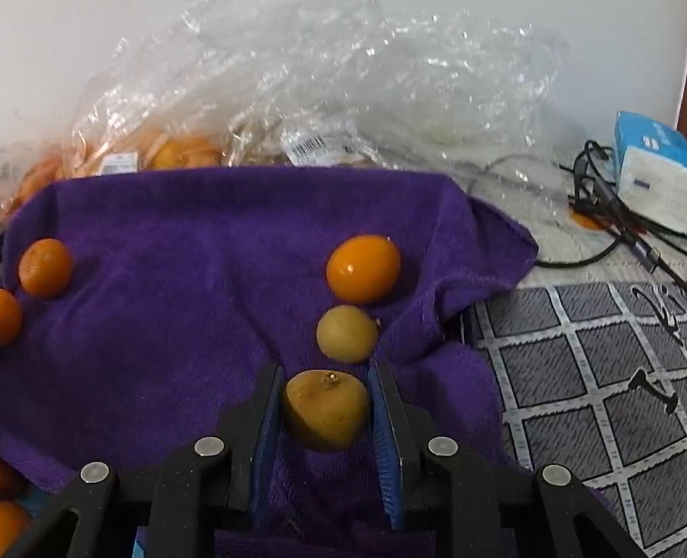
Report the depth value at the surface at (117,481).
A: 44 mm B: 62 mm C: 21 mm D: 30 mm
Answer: B
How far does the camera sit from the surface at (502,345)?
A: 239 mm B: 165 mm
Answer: B
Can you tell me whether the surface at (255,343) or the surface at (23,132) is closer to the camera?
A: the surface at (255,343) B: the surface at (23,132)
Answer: A
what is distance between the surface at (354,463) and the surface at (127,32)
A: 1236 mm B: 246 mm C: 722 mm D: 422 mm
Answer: D
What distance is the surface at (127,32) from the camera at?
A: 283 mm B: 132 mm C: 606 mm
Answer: A
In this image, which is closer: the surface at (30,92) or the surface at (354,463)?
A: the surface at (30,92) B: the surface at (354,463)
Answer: B
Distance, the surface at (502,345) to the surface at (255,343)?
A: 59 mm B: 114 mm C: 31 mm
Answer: B
